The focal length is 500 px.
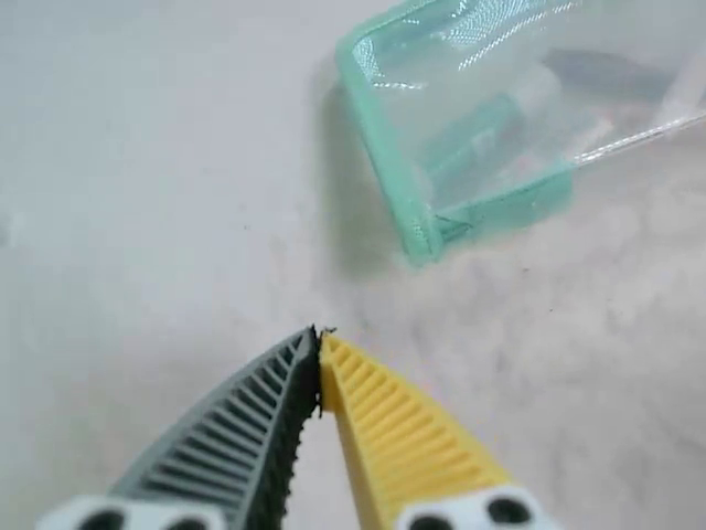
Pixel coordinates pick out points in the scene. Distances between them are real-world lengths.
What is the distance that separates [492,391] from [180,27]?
0.249 meters

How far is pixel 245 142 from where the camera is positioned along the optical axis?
0.247m

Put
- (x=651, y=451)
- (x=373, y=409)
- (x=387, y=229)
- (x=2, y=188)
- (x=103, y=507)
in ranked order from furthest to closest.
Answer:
(x=2, y=188) → (x=387, y=229) → (x=651, y=451) → (x=373, y=409) → (x=103, y=507)

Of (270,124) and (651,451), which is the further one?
(270,124)

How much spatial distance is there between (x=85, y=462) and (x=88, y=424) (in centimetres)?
1.5

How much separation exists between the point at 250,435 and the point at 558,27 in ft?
0.762

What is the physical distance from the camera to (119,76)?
273mm

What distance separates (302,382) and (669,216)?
168 mm

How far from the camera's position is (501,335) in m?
0.196

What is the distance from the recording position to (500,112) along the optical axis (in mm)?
221

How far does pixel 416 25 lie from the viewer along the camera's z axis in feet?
0.812

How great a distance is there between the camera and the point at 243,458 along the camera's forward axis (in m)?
0.088

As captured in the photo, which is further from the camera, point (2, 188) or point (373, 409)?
point (2, 188)

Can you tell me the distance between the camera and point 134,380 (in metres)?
0.217

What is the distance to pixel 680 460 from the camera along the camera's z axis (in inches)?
6.76

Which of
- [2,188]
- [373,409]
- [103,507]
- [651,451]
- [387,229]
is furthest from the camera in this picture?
[2,188]

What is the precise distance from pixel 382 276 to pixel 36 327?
16.3 cm

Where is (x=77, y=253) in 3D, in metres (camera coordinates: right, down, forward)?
(-0.133, -0.005, 0.242)

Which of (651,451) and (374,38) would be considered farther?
(374,38)

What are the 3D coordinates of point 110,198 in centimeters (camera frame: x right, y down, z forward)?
(-12.1, -3.2, 24.9)

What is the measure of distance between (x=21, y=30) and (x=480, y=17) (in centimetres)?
26.7

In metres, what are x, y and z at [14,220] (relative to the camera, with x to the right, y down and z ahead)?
(-0.172, -0.022, 0.255)

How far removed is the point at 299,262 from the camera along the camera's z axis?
22.1 centimetres
